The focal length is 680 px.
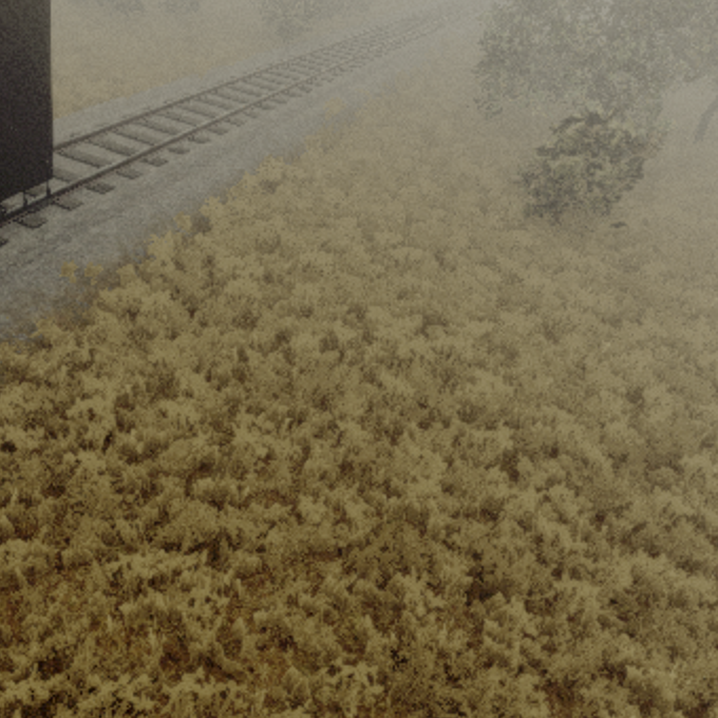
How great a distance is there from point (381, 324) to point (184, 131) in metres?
8.07

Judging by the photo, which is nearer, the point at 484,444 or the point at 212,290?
the point at 484,444

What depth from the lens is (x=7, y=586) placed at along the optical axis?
684cm

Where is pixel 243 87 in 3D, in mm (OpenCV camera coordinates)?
(-3780, -8828, 20971)

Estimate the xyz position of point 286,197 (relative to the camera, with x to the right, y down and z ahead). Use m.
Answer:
(-1.76, -3.80, 15.44)

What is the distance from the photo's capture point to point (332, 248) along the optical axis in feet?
47.1

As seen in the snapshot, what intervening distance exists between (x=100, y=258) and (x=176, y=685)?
24.4 feet

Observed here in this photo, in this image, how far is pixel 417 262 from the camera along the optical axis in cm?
1481

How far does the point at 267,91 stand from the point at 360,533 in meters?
17.2

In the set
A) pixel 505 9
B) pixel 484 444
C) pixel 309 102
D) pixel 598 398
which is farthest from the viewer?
pixel 505 9

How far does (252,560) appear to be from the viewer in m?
7.59

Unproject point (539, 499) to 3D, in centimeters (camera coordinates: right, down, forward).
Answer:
(240, 190, 1005)

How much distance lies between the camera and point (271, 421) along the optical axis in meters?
9.83

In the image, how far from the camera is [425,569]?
8549 millimetres

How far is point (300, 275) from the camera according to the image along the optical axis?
500 inches

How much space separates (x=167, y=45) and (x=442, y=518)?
23.8 meters

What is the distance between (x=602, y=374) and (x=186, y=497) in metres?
7.26

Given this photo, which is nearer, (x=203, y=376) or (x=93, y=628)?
(x=93, y=628)

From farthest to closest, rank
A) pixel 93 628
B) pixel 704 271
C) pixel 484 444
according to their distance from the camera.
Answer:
pixel 704 271 → pixel 484 444 → pixel 93 628

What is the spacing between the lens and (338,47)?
29182 mm

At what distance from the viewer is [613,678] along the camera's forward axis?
7708 millimetres

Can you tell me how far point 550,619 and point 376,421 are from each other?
11.4 ft
